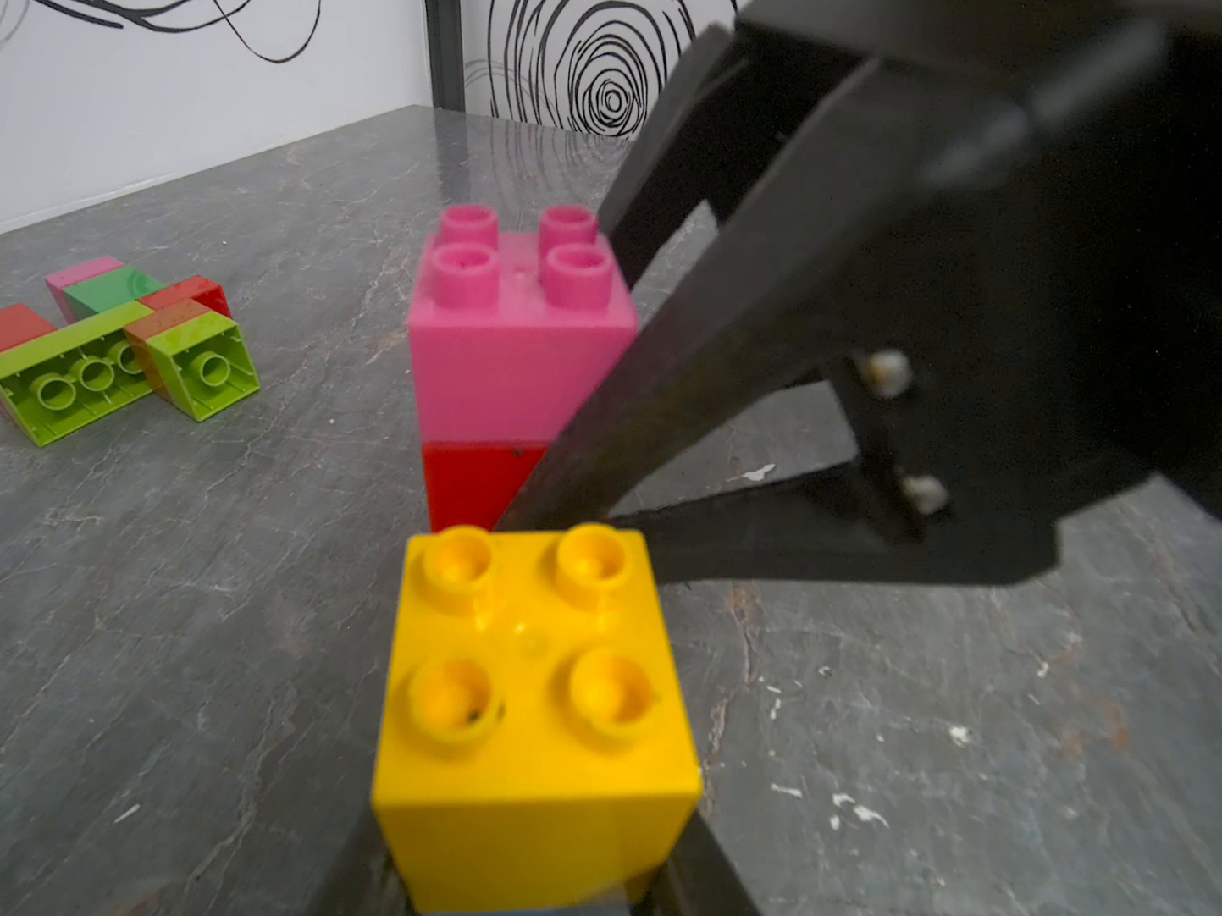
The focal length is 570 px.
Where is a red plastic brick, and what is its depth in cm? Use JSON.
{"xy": [475, 478], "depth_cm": 9.3}
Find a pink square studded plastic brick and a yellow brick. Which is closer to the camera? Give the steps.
Pink square studded plastic brick: pixel (520, 306), depth: about 8.1 cm
Yellow brick: pixel (537, 789), depth: about 5.6 cm
Comparison: 5.6 < 8.1
Closer: yellow brick
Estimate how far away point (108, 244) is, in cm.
38.7
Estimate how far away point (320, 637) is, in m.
0.177
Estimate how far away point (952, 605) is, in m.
0.187
